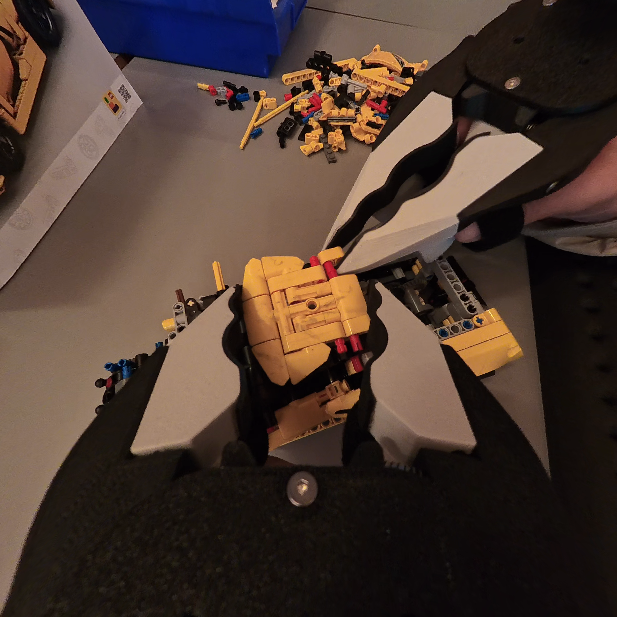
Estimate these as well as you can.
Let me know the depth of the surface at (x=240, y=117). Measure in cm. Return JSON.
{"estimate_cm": 29.2}
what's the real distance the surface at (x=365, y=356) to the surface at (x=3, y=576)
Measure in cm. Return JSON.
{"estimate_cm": 22.9}
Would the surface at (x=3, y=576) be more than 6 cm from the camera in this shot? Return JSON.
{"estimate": true}
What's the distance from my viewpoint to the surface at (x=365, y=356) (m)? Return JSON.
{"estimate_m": 0.132}
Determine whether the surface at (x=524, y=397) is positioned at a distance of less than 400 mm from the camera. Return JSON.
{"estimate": true}
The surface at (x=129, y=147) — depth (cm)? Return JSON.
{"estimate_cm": 26.9}
